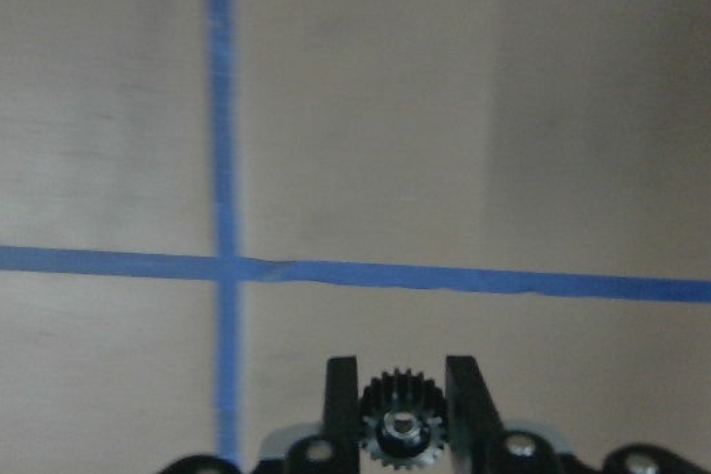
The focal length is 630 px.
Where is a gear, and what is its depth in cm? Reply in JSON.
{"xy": [403, 406], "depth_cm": 13.5}
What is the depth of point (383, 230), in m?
0.249
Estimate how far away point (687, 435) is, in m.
0.274
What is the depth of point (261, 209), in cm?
24.6
